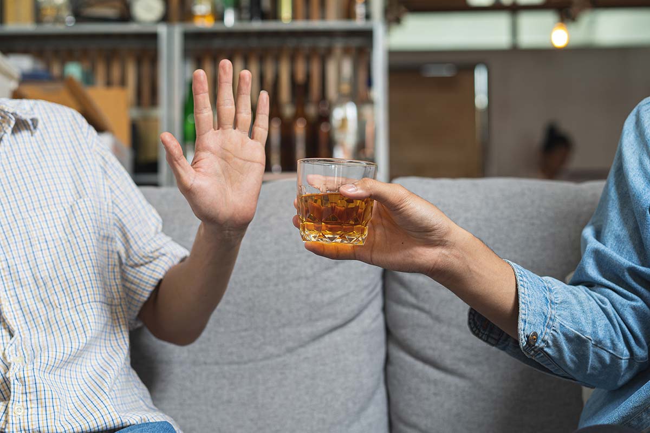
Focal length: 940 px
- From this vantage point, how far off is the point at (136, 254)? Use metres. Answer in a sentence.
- The point at (136, 254) sits about 1.21 m away.
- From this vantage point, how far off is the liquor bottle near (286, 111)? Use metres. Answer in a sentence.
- The liquor bottle near (286, 111) sits about 2.31 m away.
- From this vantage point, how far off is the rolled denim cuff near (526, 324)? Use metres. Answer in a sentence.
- The rolled denim cuff near (526, 324) sits about 1.09 m away.
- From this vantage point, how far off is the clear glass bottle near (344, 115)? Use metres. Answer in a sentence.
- The clear glass bottle near (344, 115) sits about 2.24 m away.
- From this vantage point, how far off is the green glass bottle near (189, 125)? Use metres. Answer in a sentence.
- The green glass bottle near (189, 125) sits about 2.26 m away.
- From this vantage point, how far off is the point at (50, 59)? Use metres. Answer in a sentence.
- The point at (50, 59) sits about 2.35 m away.
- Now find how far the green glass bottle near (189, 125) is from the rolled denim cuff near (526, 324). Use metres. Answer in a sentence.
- The distance is about 1.34 m.
